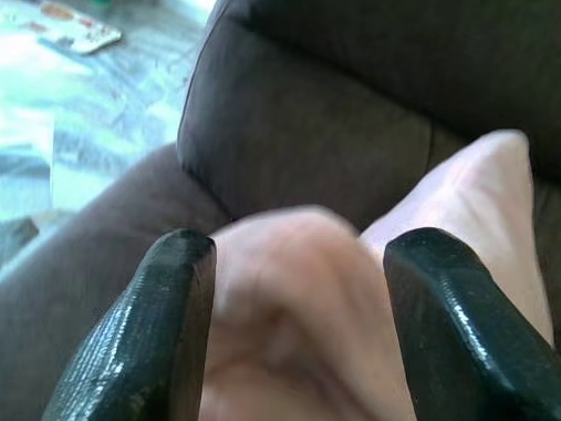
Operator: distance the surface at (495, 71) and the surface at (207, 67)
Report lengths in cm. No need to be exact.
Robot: 30
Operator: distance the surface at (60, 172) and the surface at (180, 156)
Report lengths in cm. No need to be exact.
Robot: 87
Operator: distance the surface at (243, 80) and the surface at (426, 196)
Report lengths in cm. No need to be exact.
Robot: 23
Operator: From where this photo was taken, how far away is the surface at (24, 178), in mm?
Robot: 1178
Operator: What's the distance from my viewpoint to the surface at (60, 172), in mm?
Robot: 1245
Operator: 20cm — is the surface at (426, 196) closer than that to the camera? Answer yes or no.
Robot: no
